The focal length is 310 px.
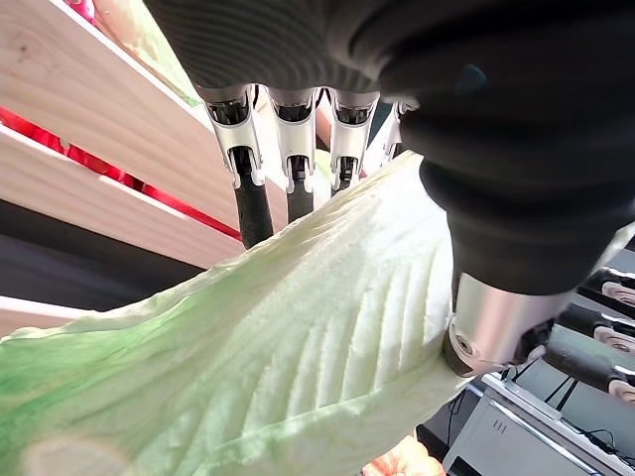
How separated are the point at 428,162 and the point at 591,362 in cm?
19.2

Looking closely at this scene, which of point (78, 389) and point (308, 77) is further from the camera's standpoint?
point (78, 389)

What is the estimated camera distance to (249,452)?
0.09 m

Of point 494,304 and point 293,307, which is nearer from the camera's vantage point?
point 494,304

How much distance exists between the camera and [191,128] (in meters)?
0.27

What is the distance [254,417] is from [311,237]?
7.0 centimetres

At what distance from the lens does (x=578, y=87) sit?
0.04 m

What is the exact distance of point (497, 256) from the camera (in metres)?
0.07

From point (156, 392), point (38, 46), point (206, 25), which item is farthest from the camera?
point (38, 46)

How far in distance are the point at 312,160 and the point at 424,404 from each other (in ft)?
0.38

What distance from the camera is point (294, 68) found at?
0.222 ft

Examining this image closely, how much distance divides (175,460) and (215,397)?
2.0 cm

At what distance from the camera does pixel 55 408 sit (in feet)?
0.33

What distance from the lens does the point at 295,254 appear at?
0.13 metres

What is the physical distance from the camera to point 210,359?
0.355 feet

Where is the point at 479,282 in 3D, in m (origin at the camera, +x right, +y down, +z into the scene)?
(0.036, 0.006, 0.073)

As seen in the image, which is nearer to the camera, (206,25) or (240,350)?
(206,25)

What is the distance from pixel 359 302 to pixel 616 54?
0.302 ft

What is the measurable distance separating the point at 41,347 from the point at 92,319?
1.8 cm

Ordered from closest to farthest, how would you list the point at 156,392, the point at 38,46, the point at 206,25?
the point at 206,25, the point at 156,392, the point at 38,46

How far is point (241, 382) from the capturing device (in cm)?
10.5

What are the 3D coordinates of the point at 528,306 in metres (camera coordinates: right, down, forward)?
(0.046, 0.011, 0.071)

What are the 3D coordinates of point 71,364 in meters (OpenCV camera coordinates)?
(-0.090, 0.038, 0.110)
